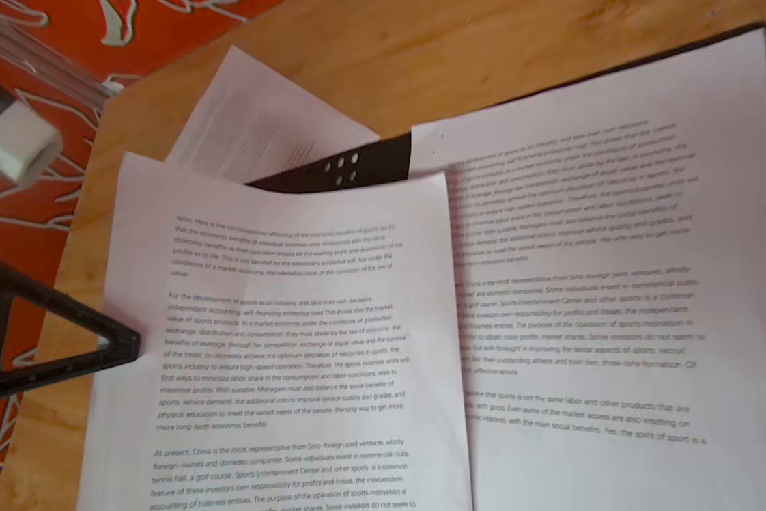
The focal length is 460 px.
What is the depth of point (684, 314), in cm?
22.5
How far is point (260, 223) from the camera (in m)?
0.307
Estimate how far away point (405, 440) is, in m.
0.279
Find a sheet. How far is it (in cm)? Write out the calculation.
Location: (276, 435)
Opposite edges: (87, 436), (465, 436)
Size in pixels = 465 - 87 = 378 px
Physical size: about 21.3 cm
Distance from the camera = focal length * physical size / size in pixels = 460 * 21.3 / 378 = 25.9 cm
